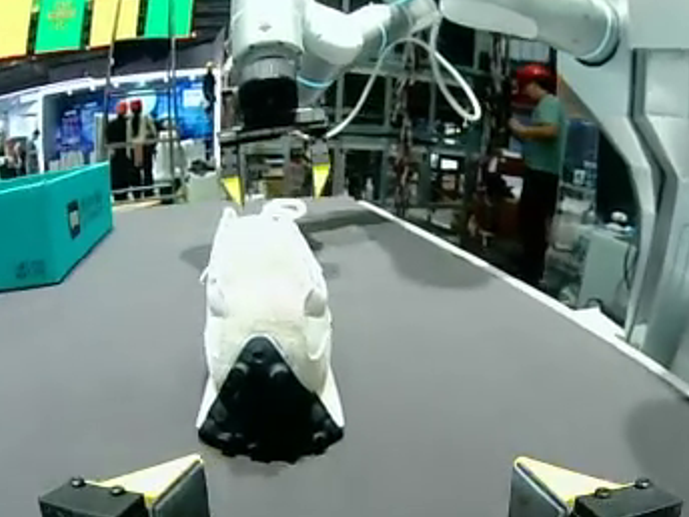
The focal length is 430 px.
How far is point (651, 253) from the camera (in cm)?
66.8
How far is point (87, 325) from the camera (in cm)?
36.4
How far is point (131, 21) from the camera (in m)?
1.95
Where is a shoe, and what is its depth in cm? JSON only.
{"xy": [269, 405], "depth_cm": 21.7}
